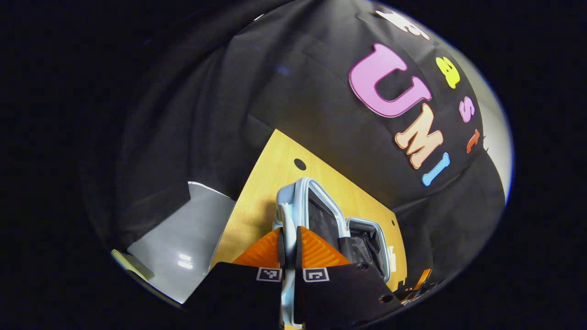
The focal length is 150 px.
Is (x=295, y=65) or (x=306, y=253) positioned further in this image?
(x=295, y=65)

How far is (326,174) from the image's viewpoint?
61.4 centimetres

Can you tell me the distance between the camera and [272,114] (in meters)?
0.542

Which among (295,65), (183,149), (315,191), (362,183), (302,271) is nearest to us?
(302,271)

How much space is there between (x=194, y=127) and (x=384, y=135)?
2.691 feet

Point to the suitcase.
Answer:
[321, 216]

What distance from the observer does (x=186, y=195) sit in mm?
685

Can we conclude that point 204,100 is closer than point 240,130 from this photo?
Yes

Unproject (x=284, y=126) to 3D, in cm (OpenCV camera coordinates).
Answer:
(-3.4, -19.7, 57.7)

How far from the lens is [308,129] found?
0.579 metres

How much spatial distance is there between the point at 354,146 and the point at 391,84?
1.155ft

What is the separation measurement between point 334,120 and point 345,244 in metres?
0.484

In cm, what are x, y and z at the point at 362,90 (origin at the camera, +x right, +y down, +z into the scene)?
(24.7, -31.7, 41.2)

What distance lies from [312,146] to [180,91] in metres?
0.598

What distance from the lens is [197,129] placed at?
0.536m

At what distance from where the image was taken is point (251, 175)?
349 mm

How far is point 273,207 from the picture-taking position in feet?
1.056

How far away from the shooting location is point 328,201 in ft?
0.988
